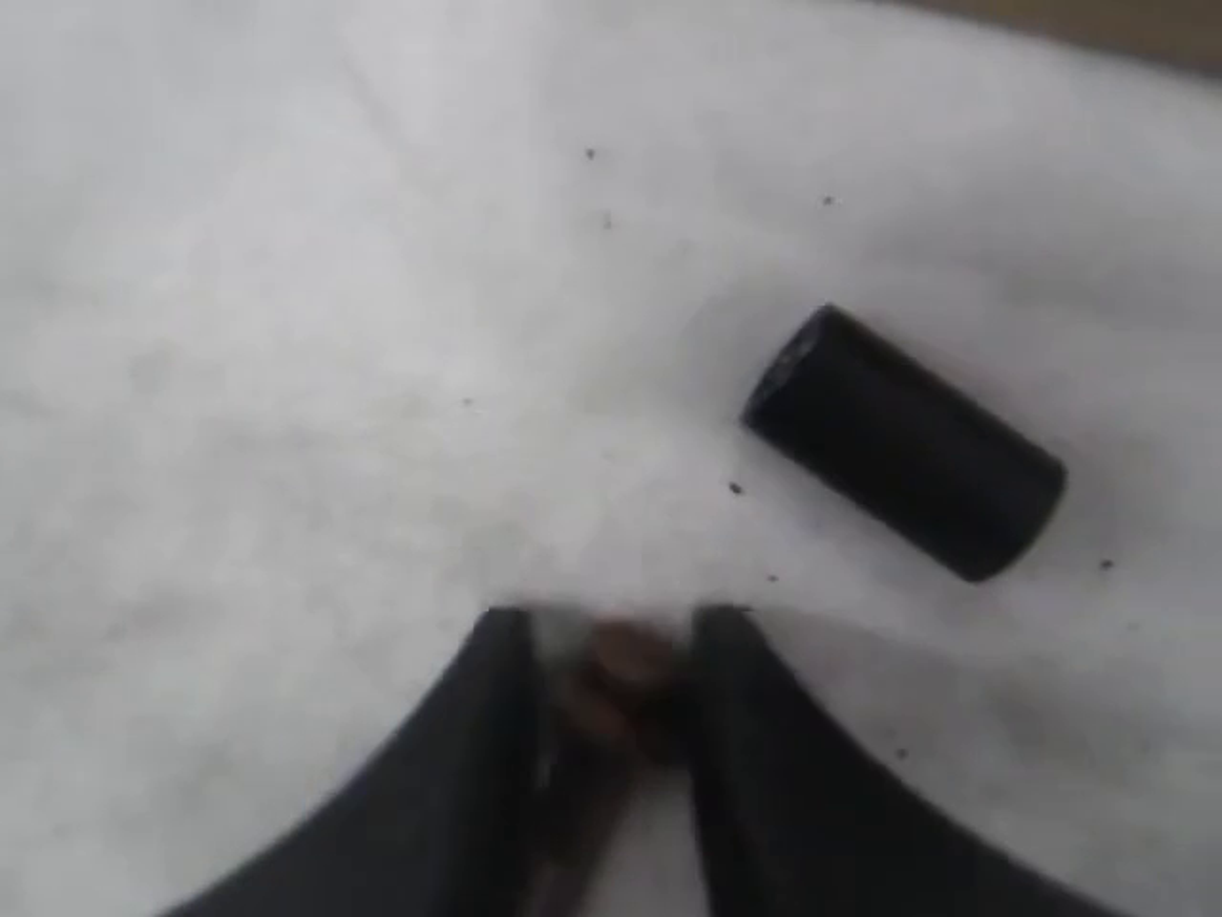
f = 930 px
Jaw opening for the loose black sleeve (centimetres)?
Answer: Around 1.8 centimetres
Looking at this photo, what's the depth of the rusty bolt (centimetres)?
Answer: Around 11.3 centimetres
